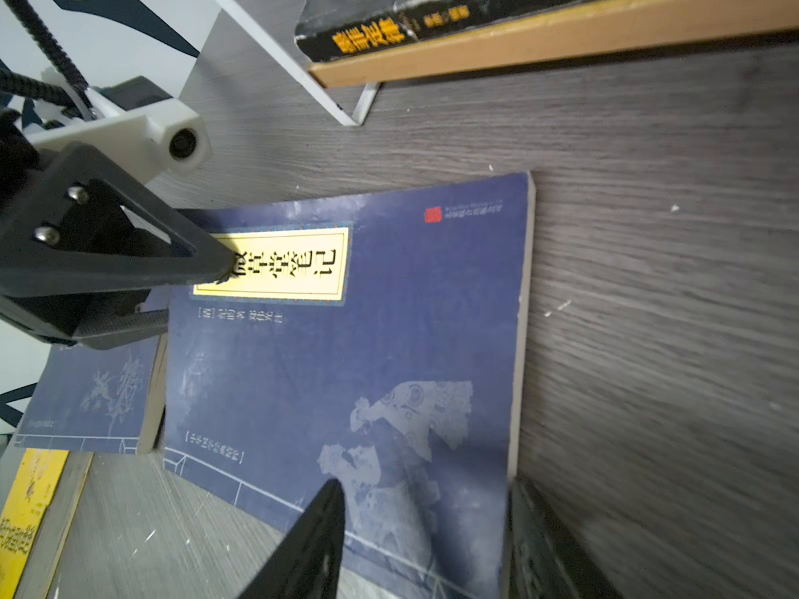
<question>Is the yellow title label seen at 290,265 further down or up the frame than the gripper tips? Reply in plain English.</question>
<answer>In the frame, the yellow title label seen at 290,265 appears further up.</answer>
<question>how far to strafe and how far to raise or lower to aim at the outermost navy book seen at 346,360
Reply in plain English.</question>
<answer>3.0 centimeters left and 1.1 centimeters up to line up with the outermost navy book seen at 346,360.</answer>
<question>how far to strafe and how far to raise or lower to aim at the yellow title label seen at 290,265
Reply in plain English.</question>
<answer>6.1 centimeters left and 3.3 centimeters up to line up with the yellow title label seen at 290,265.</answer>
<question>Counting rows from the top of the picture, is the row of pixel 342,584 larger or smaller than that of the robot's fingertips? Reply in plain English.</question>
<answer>The row number is larger for pixel 342,584.</answer>
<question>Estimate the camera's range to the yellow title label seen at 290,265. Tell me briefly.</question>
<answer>Approximately 15.4 centimeters.</answer>
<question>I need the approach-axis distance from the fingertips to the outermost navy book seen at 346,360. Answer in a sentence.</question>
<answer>I'd say 4.5 centimeters.</answer>
